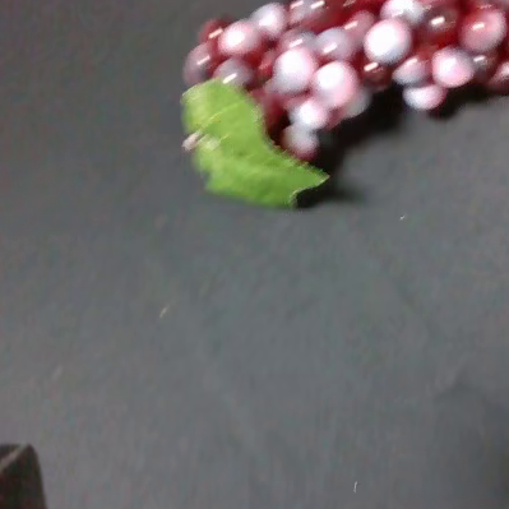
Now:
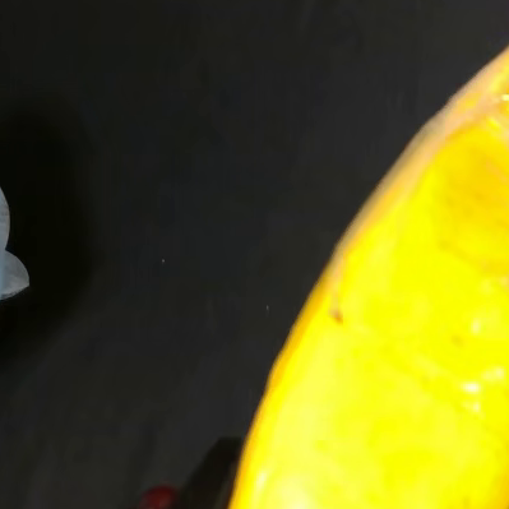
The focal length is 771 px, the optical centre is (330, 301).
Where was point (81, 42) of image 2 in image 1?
out of view
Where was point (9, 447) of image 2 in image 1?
out of view
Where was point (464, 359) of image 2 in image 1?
out of view
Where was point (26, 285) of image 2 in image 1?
out of view
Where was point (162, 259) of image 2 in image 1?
out of view
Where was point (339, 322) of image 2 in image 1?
out of view
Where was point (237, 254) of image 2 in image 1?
out of view
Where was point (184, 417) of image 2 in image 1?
out of view
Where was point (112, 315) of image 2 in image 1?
out of view
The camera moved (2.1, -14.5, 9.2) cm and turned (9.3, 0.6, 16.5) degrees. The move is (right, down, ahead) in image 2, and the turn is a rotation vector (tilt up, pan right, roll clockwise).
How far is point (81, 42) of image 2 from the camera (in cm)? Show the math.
Same point in image 1: out of view, so can't triangulate
Depth ≈ 37.5 cm
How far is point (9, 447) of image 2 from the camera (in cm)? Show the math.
Same point in image 1: out of view, so can't triangulate
Depth ≈ 31.3 cm
